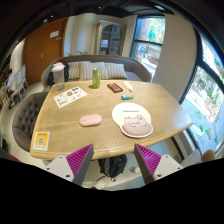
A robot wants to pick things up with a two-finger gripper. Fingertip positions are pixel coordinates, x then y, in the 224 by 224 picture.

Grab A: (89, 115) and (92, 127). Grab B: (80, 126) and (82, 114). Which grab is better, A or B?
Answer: A

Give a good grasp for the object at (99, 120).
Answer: [[84, 115], [84, 129]]

